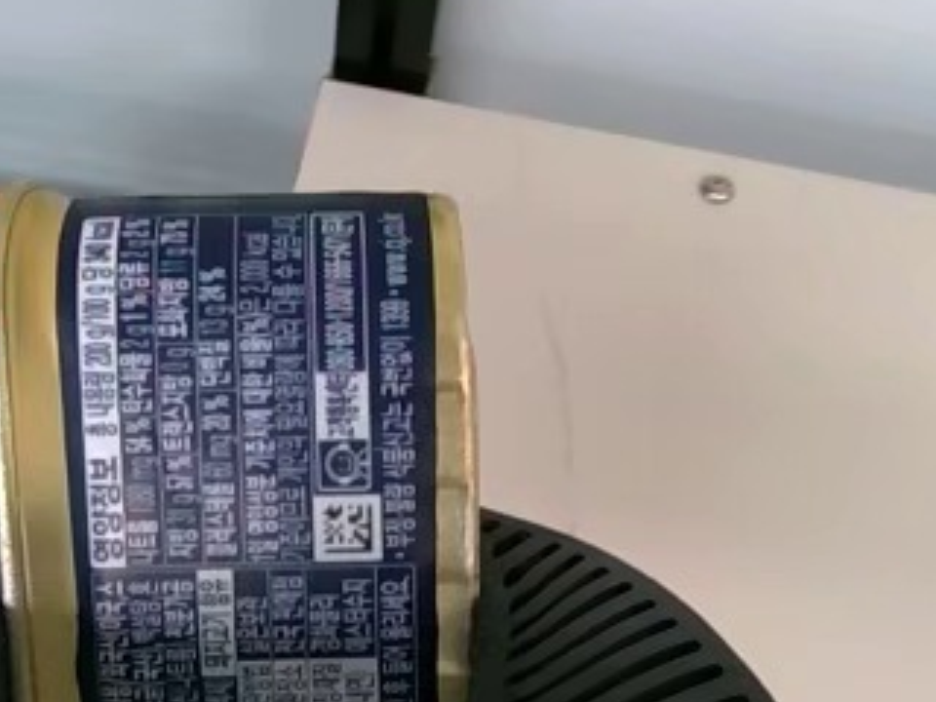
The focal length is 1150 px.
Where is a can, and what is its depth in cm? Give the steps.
Location: (232, 390)
Opposite edges: (5, 603), (475, 569)
Apparent size = sqrt((475 - 5)^2 + (603 - 569)^2) = 471 px
True size ≈ 4.7 cm
Depth = focal length * true size / apparent size = 1150 * 4.7 / 471 = 11.5 cm
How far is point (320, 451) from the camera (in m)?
0.112
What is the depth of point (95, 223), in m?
0.111
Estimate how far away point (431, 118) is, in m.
0.481
